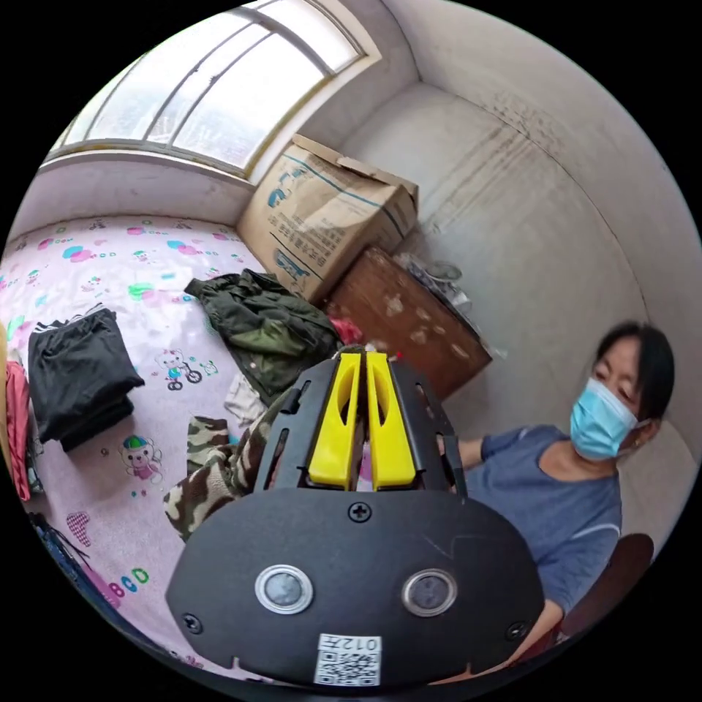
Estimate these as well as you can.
Give the depth of the spot at 396,320 relative to the camera. 1225 millimetres
What's the z-distance of the spot at 290,430 from the camera? 76 millimetres
From this vantage point, how far off is the spot at 387,304? 1216 millimetres
Can you tell how far the spot at 287,176 is from the camera? 1159 millimetres
270 millimetres — is the spot at 168,319 closer than that to the camera? Return a boolean. False
Is the spot at 530,318 further away from the camera than the spot at 248,270? Return a boolean. True
